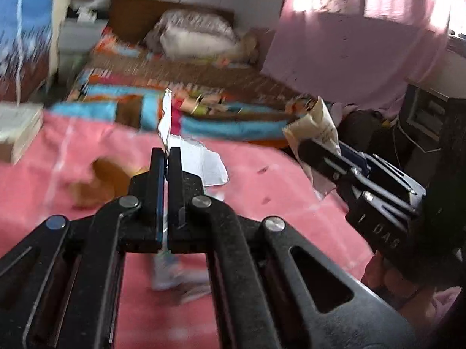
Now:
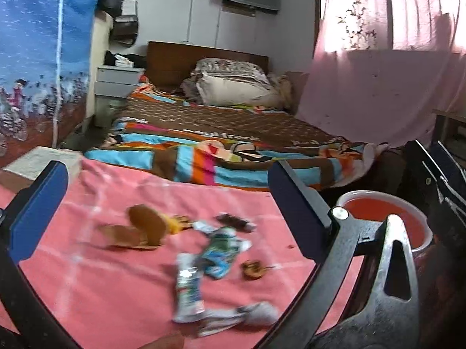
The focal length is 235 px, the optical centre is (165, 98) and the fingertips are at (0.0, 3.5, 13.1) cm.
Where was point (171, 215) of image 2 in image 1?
[137, 166]
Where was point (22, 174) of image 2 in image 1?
out of view
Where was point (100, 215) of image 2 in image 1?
[64, 172]
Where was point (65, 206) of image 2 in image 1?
[27, 166]
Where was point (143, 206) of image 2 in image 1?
[108, 158]
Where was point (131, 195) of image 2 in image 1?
[95, 148]
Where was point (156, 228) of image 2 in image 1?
[123, 181]
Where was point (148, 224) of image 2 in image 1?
[113, 176]
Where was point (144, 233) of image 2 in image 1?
[111, 187]
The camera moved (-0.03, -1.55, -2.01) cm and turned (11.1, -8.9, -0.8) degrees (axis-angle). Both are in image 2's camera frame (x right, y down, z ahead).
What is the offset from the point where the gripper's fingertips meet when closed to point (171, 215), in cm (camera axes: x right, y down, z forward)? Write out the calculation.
Match in image 1: (137, 166)
Lens distortion: too large to triangulate
Estimated depth ~ 29.4 cm
Right of the camera ~ 0.9 cm
Down from the camera ~ 16.1 cm
From the fingertips = (right, down, depth) - fingertips = (0.9, 16.1, 29.4) - (0.0, 3.5, 13.1) = (0.9, 12.6, 16.3) cm
Would the fingertips close on that exact spot? no
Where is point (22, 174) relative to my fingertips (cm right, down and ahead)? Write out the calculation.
Match in image 1: out of view, so can't triangulate
Estimated depth ~ 27.0 cm
Right of the camera ~ -19.9 cm
Down from the camera ~ 10.6 cm
From the fingertips = (right, down, depth) - fingertips = (-19.9, 10.6, 27.0) - (0.0, 3.5, 13.1) = (-19.9, 7.1, 13.9) cm
Would the fingertips close on that exact spot? no
